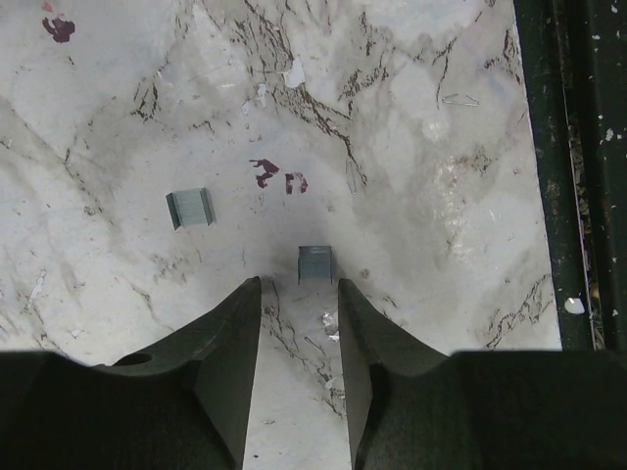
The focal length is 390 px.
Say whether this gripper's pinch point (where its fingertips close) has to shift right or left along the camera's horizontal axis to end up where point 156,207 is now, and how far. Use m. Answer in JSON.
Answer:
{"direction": "left", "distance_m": 0.053}

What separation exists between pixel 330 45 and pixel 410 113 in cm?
3.5

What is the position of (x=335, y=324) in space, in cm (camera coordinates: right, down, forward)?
(0.8, 3.5, 15.8)

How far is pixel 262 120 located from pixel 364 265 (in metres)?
0.066

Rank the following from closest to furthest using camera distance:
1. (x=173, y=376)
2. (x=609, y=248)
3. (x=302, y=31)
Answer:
(x=173, y=376)
(x=302, y=31)
(x=609, y=248)

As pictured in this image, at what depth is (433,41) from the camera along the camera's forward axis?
123mm

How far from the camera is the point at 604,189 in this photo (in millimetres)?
140

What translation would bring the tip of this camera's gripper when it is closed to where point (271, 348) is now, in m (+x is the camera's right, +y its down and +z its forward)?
(-0.012, 0.027, 0.013)

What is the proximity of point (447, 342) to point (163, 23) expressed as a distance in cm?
15.8

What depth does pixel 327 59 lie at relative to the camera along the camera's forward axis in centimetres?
12.5

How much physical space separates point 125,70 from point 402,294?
128mm

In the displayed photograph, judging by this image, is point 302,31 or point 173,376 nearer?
point 173,376

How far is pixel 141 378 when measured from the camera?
4.9cm

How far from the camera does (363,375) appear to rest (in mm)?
71

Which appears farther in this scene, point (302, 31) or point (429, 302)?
point (429, 302)

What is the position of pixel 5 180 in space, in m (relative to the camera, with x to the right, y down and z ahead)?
(-0.114, -0.022, 0.139)

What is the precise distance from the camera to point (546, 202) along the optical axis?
14.5 cm

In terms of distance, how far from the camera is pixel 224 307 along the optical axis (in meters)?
0.112

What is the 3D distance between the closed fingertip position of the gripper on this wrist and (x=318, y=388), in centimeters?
5.1

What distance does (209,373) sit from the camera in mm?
78

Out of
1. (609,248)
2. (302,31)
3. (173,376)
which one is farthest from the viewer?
(609,248)

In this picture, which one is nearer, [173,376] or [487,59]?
[173,376]

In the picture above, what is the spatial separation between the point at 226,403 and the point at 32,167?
0.372ft

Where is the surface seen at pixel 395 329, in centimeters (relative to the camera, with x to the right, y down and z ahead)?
(1.9, 2.2, 9.4)

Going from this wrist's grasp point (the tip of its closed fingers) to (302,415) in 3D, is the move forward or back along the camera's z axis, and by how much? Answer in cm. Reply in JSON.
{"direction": "forward", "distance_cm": 2.5}

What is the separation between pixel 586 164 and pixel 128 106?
0.538 ft

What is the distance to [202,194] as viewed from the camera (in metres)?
0.137
